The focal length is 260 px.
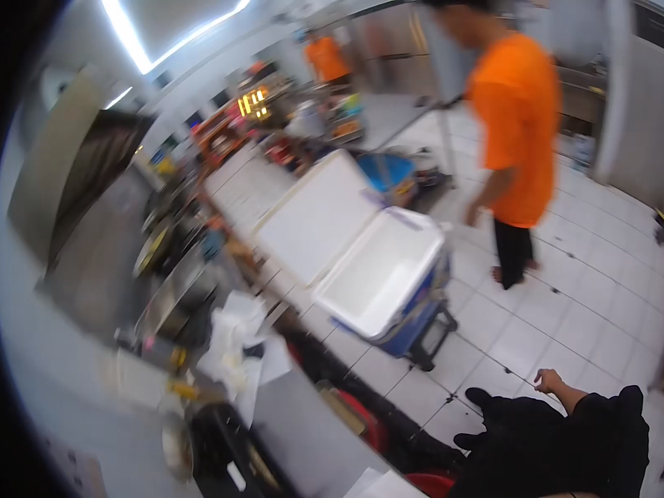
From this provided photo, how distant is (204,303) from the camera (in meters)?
1.162

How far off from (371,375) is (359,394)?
0.233m

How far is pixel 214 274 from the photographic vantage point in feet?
4.137

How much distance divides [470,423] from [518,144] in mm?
1302

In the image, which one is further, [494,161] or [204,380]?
[204,380]

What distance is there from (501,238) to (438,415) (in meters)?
0.983

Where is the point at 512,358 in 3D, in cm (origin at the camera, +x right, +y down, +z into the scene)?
(92.5, 59.8, 100.9)

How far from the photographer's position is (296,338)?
162.2 centimetres

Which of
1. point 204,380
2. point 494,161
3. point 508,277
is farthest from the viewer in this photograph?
point 508,277

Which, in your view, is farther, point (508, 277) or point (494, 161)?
point (508, 277)

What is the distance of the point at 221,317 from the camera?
0.954m

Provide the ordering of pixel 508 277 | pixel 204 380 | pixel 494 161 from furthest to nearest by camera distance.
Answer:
1. pixel 508 277
2. pixel 204 380
3. pixel 494 161

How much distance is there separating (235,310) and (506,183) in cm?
108.1

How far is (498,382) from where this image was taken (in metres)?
0.973

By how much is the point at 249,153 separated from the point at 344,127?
3421mm

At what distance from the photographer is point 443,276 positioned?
84.1 cm

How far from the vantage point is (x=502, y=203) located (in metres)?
0.734

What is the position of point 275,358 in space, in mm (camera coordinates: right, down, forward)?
(-203, 365, 799)

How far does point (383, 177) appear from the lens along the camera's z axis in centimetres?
151.7

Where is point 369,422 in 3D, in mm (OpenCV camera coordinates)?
(109, 652, 792)

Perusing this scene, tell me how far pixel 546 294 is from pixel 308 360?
4.909 feet

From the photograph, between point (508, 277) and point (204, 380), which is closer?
point (204, 380)

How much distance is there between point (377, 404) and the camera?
115.5 cm
